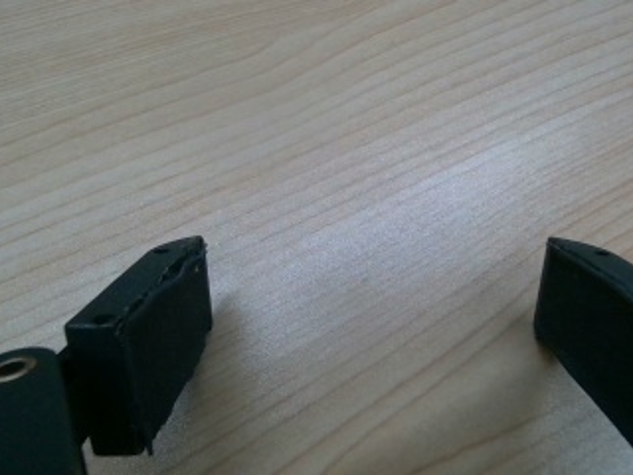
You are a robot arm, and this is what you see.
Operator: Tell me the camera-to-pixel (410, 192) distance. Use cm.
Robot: 12.0 centimeters
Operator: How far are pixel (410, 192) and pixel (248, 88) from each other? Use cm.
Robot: 6.5 centimeters
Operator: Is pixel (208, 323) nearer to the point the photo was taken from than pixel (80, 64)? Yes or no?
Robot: Yes
